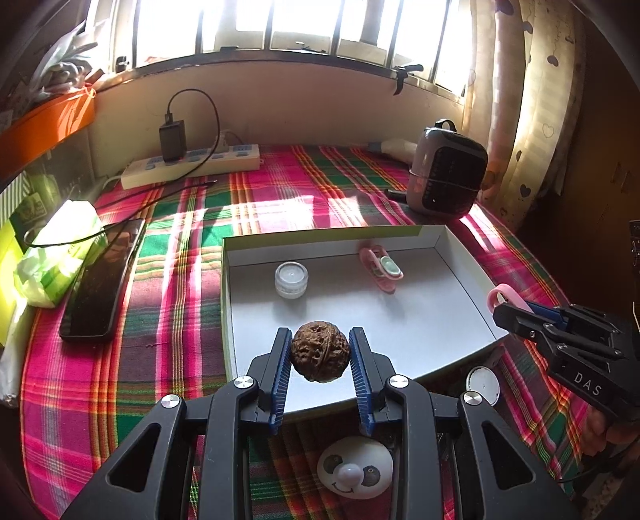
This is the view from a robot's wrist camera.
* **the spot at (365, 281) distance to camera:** 23 centimetres
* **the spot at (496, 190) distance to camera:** 43 centimetres
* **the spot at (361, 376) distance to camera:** 8 centimetres
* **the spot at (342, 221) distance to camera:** 30 centimetres
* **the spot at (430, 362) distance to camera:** 18 centimetres
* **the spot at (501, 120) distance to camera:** 33 centimetres
